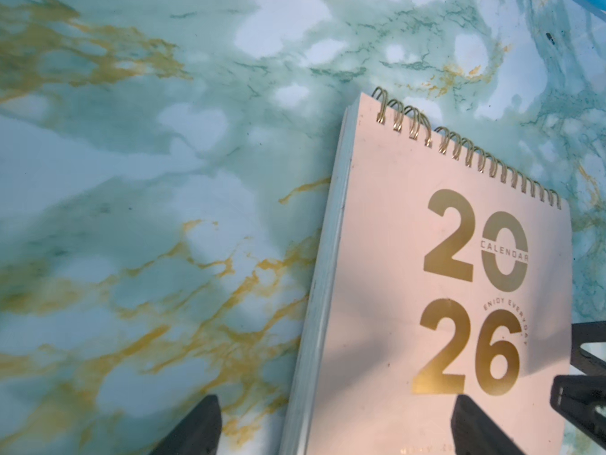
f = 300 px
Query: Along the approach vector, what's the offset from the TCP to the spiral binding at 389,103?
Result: Approximately 3.5 in.
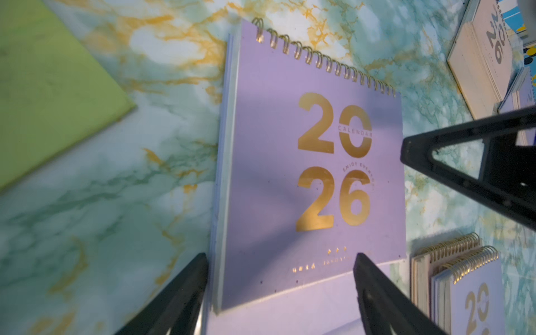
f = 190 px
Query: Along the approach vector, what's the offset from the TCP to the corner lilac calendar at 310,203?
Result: Approximately 1.2 in.
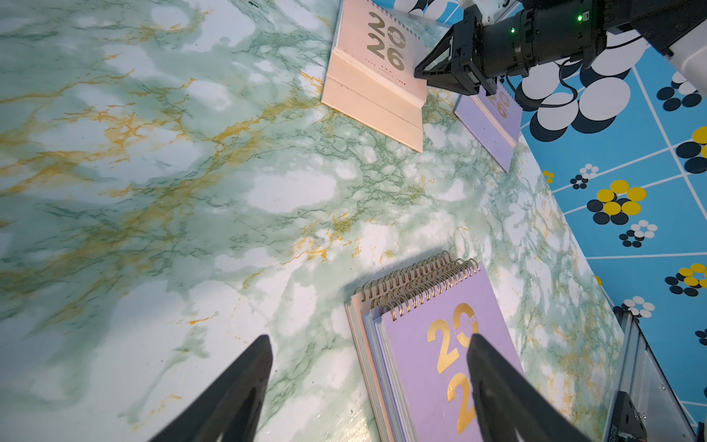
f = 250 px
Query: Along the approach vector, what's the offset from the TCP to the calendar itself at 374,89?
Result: Approximately 12.1 in.
